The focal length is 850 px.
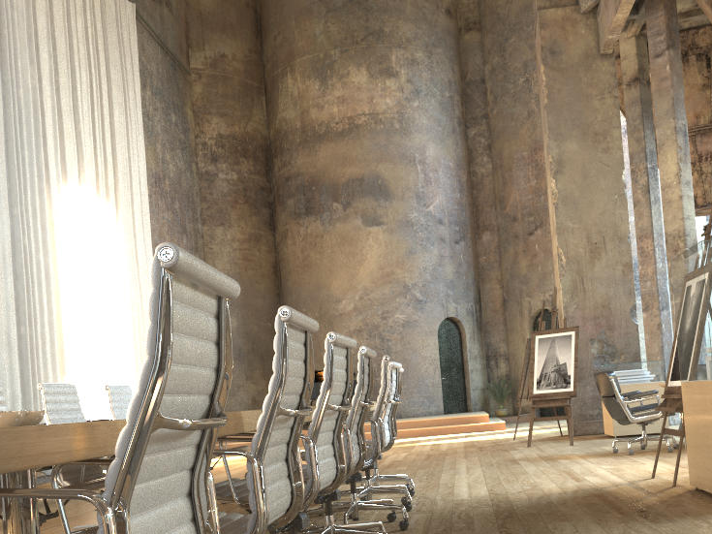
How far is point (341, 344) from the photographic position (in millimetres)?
3203

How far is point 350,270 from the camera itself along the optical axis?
1987 cm

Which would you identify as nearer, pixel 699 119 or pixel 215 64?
pixel 699 119

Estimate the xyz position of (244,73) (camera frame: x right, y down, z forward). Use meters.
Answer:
(-2.74, -4.73, 22.08)

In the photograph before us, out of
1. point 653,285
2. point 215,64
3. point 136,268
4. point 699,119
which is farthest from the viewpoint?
point 215,64

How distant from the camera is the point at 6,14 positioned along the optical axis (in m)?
12.1

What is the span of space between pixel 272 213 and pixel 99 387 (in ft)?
31.6

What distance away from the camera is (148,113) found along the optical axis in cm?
1784

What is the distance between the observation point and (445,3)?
2180cm

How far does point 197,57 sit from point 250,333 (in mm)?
6689

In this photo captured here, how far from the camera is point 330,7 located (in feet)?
68.3

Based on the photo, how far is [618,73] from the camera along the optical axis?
1528 centimetres

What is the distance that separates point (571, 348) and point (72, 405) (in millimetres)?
7388

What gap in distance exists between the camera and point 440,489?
265 inches

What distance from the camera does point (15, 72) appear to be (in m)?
12.1

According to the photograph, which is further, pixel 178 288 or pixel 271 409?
pixel 271 409

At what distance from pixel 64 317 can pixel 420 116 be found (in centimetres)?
1080

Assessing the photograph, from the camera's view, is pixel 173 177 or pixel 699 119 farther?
pixel 173 177

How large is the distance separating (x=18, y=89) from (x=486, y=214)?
40.6 feet

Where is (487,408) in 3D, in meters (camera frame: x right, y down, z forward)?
(3.25, 3.47, 20.66)

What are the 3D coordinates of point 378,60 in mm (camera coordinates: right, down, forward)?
(532, -4710, 20538)

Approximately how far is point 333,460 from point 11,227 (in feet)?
30.3

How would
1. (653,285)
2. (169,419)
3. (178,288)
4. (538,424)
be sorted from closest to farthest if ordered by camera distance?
(169,419), (178,288), (653,285), (538,424)
